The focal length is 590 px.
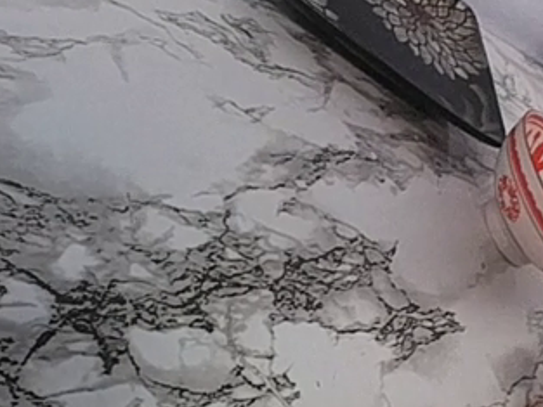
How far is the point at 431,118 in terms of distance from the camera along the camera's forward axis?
0.384 meters

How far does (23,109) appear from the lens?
0.667ft

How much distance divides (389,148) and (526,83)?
0.320 m

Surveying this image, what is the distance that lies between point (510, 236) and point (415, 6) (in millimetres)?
217

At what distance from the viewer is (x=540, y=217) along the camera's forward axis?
0.985ft

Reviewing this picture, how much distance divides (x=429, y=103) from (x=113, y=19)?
0.193 m

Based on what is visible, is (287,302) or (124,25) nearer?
(287,302)

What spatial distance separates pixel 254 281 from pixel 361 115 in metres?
0.148

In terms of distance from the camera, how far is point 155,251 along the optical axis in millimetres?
205

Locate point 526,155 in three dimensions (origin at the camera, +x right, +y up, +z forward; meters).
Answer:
(0.143, 0.031, 0.309)

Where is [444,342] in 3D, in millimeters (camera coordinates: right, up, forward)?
(87, -66, 276)

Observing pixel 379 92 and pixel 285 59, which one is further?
pixel 379 92

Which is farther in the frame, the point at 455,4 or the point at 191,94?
the point at 455,4

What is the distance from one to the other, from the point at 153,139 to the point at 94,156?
0.029 m

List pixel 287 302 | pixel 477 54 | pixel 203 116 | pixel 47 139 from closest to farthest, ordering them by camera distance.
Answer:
pixel 47 139 → pixel 287 302 → pixel 203 116 → pixel 477 54

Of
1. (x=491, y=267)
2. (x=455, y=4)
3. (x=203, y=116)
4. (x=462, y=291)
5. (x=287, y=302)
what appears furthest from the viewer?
(x=455, y=4)

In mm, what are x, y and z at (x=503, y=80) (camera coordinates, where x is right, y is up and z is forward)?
(222, 121, 526)

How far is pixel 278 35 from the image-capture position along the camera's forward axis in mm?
326

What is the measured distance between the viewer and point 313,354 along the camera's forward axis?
0.223 m

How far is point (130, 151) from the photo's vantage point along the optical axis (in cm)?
22.2

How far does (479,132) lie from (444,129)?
34 millimetres

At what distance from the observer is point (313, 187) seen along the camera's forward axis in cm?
27.3

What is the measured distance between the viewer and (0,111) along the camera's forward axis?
0.647ft
